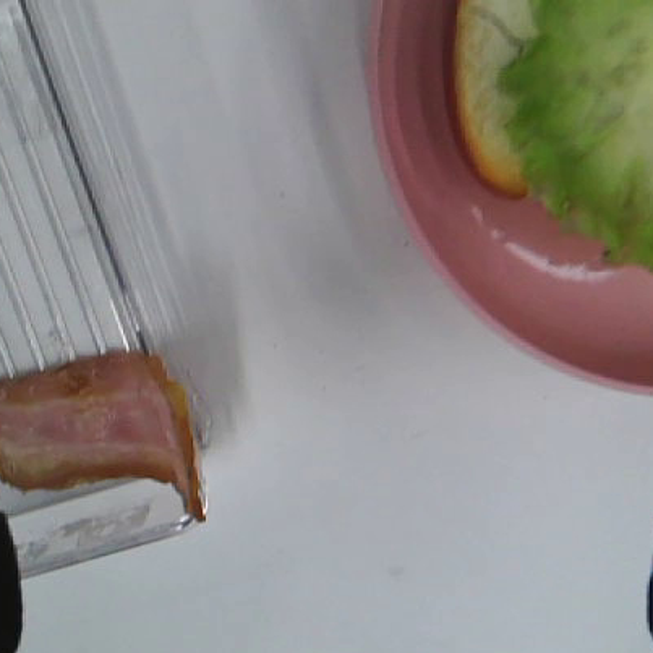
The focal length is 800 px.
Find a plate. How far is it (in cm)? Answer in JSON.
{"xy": [631, 347], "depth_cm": 28.1}
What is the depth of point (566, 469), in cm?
29.9
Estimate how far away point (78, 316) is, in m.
0.282
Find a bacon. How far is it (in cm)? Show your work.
Location: (88, 425)
Opposite edges: (85, 485), (107, 351)
Size in the image = sqrt((107 - 85)^2 + (485 - 351)^2) = 136 px
True size: about 4.8 cm
Depth = focal length * true size / size in the image = 800 * 4.8 / 136 = 28.2 cm
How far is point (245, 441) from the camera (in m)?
0.291
